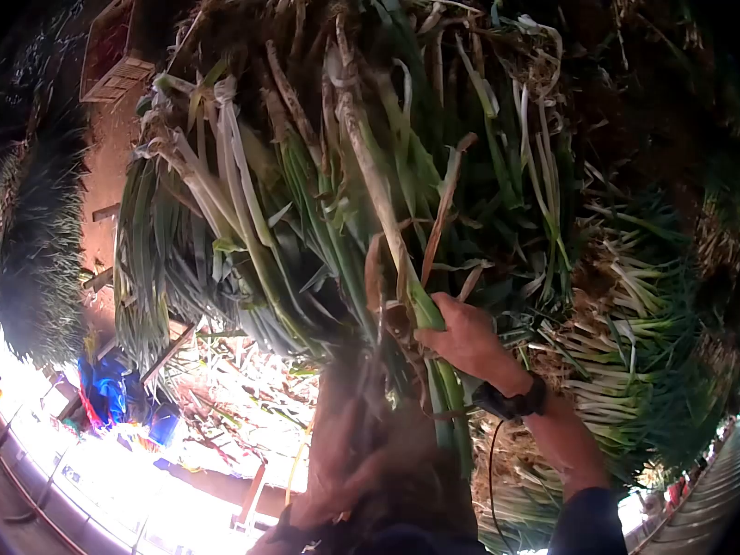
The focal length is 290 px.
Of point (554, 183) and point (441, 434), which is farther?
point (554, 183)

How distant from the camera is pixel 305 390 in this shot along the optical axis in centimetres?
135.8

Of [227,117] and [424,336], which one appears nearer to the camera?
[424,336]

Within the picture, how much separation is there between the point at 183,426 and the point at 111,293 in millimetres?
1062

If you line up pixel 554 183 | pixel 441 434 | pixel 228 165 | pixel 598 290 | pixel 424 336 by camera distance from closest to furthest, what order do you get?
pixel 424 336
pixel 441 434
pixel 228 165
pixel 554 183
pixel 598 290

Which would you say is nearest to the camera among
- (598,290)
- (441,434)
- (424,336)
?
(424,336)

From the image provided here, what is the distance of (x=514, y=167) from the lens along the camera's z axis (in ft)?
1.800

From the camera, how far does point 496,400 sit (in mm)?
325

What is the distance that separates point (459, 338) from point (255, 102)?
1.881 feet

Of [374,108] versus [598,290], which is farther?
[598,290]

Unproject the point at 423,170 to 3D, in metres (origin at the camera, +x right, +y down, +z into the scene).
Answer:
(0.098, -0.197, 0.491)

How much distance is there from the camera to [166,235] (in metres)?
0.550

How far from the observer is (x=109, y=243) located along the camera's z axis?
112.3 centimetres

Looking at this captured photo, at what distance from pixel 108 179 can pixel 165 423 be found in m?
1.627

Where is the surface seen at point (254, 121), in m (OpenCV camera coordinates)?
(-0.239, -0.328, 0.494)

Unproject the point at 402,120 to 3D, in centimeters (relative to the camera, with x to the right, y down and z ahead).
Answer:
(6.2, -29.7, 47.6)

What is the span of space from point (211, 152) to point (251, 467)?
2.279 metres

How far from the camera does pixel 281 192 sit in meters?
0.510

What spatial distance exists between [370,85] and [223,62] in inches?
12.18

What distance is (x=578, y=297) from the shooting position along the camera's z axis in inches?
35.26

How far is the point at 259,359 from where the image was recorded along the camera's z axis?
1.325m

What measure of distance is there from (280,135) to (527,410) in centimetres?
59.3

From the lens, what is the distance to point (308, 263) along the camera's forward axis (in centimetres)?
63.9
